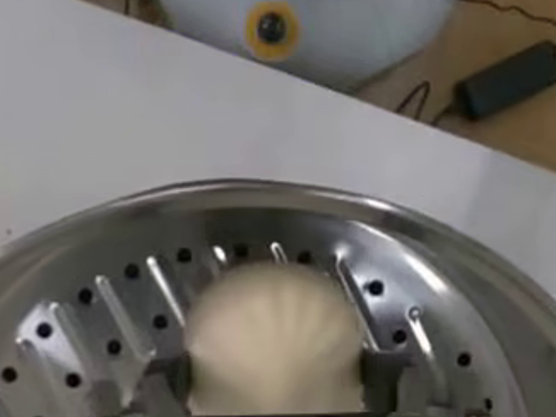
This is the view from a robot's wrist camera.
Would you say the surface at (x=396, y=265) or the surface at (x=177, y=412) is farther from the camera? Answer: The surface at (x=396, y=265).
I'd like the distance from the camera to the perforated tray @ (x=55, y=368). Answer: 23.6 cm.
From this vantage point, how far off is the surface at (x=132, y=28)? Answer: 38.2 cm.
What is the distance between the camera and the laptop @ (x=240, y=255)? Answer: No laptop visible.
